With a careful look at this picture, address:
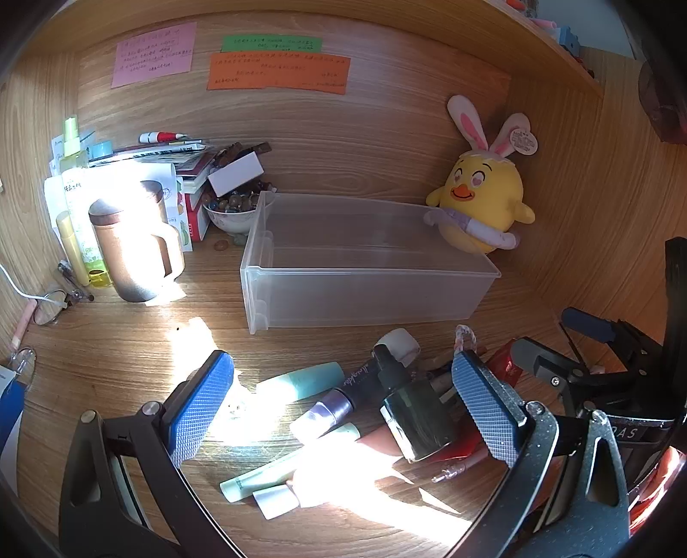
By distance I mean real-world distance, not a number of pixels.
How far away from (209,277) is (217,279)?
0.012 metres

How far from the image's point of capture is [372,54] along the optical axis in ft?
0.968

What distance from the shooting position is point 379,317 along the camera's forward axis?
0.262 meters

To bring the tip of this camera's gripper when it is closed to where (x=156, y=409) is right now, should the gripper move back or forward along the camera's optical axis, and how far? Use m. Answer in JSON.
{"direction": "back", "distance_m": 0.069}

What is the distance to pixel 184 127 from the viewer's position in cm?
30.1

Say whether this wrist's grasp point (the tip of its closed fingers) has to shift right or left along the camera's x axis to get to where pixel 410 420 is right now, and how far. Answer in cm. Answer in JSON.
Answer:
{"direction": "right", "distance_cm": 4.4}

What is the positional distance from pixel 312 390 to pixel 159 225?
0.201m

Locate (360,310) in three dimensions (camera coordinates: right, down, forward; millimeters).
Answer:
(16, 30, 248)

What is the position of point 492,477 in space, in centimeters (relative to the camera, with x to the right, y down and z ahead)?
(12.3, 16.5, 14.6)

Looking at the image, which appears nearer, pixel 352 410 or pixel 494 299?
pixel 352 410

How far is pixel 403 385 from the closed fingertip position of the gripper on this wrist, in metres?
0.070

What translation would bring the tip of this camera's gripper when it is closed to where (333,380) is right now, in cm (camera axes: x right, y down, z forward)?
(-0.8, 4.8, 7.2)

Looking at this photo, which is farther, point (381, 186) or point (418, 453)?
point (381, 186)

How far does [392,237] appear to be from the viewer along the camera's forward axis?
0.383 metres

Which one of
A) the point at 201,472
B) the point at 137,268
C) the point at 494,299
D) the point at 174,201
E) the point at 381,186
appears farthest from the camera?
the point at 381,186

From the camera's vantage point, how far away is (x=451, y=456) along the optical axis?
152mm

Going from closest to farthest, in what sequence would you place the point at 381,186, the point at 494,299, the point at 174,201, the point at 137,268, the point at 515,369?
the point at 515,369
the point at 137,268
the point at 174,201
the point at 494,299
the point at 381,186

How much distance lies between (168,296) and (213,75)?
31.6 centimetres

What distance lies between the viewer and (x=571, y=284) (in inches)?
11.67

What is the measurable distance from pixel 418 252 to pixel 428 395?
0.892 ft

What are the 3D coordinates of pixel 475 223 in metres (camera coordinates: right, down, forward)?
(0.189, -0.079, 0.342)

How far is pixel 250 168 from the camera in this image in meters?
0.311

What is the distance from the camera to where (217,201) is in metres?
0.316

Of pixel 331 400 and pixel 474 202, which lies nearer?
pixel 331 400

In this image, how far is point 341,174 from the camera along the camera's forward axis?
42.0cm

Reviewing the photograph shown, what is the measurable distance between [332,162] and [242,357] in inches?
12.90

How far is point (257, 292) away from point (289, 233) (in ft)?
0.529
